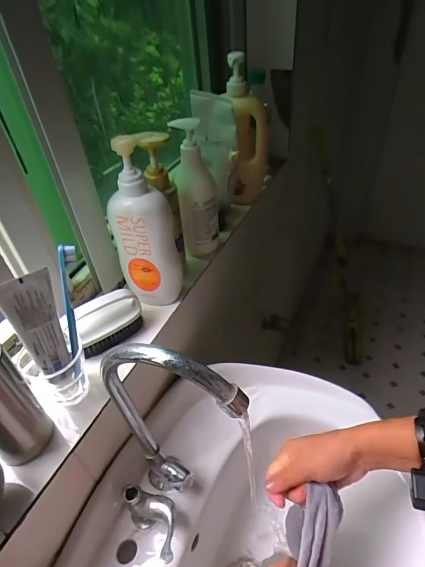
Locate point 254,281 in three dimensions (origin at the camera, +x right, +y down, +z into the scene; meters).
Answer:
(0.205, -0.012, 1.804)

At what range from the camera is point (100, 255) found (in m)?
0.568

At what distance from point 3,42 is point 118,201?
188 millimetres

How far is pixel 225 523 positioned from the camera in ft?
1.913

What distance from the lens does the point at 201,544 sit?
0.559m

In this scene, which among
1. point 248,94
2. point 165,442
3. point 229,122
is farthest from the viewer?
point 248,94

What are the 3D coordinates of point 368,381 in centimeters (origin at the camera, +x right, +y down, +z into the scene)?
(63.3, 40.0, 149.2)

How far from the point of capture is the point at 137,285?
0.553 meters

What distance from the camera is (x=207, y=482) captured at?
517 millimetres

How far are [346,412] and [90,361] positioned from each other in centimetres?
39.8

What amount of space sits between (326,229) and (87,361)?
4.715ft

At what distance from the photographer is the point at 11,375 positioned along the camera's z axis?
365mm

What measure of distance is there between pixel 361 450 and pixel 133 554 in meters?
0.316

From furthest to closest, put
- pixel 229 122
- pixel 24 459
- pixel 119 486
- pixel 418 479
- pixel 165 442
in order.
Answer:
pixel 229 122 > pixel 165 442 > pixel 119 486 > pixel 24 459 > pixel 418 479

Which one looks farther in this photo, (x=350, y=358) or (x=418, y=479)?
(x=350, y=358)

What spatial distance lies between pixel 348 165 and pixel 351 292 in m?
0.663

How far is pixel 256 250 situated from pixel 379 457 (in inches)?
51.74

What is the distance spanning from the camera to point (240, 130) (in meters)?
0.711

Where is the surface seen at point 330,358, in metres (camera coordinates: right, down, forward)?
(0.507, 0.323, 1.573)

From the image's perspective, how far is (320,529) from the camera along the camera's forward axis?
399 mm

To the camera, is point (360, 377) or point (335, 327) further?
point (335, 327)

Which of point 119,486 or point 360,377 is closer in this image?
point 119,486

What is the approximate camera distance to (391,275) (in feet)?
6.215
